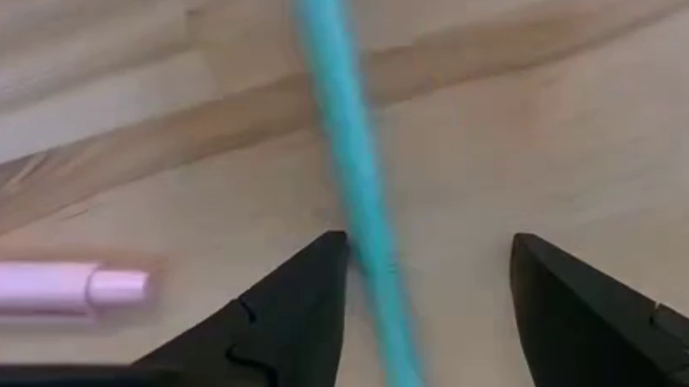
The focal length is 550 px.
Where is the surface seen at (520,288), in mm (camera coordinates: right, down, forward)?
(31, 17, 96)

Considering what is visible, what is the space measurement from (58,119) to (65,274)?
31 mm

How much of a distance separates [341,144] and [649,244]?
6.3 centimetres

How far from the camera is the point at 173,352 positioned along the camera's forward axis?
6.5 cm

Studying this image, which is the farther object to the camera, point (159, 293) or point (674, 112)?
point (159, 293)

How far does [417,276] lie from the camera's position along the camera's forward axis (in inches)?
4.34

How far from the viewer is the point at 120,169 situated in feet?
0.350

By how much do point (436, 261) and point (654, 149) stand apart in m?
0.046

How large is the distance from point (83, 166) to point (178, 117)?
22mm

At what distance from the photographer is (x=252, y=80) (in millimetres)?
98

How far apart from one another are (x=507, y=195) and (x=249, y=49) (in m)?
0.054

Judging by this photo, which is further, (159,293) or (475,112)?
(159,293)

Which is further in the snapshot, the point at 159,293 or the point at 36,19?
the point at 159,293

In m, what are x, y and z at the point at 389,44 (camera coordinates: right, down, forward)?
(0.008, -0.026, 0.093)

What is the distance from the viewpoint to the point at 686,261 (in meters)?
0.104

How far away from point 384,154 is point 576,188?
37 mm

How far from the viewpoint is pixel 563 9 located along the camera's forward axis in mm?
88

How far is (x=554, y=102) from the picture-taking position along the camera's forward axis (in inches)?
3.71

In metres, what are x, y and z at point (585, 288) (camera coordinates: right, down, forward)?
(0.035, 0.014, 0.078)

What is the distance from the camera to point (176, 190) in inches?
4.22

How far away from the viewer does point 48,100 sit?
102 mm
